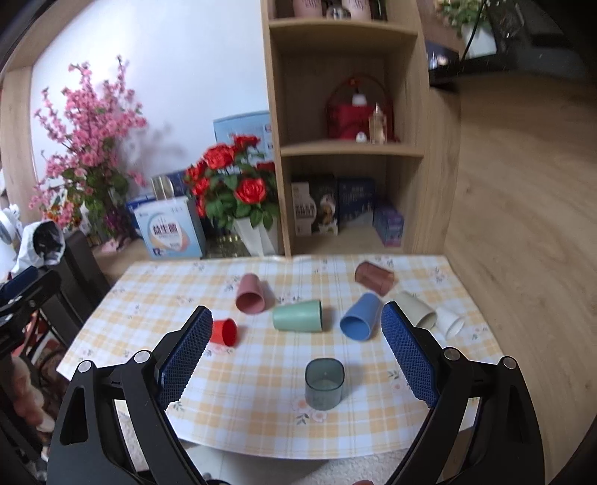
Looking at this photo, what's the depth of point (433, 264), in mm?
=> 654
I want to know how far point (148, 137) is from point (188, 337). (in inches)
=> 47.3
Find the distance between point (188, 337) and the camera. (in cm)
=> 8.5
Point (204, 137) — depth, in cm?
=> 89.0
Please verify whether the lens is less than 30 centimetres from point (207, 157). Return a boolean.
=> false
